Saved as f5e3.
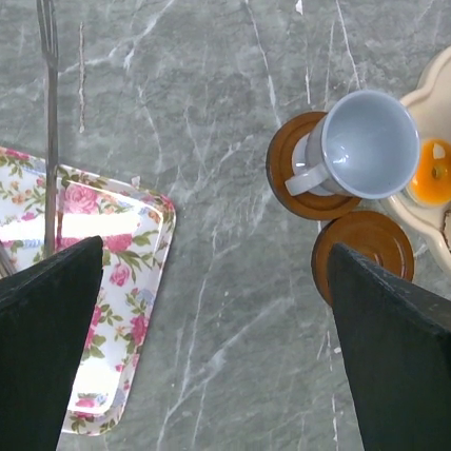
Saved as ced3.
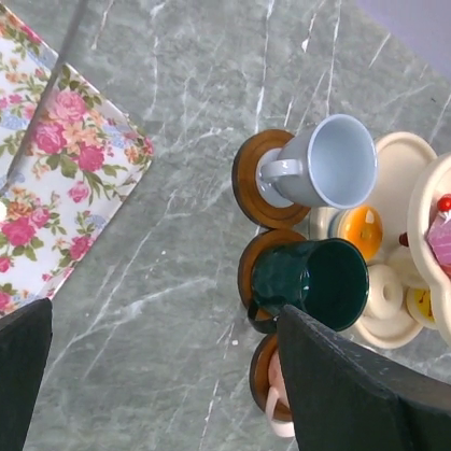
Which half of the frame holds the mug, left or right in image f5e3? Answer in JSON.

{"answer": "right"}

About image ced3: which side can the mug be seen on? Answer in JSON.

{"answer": "right"}

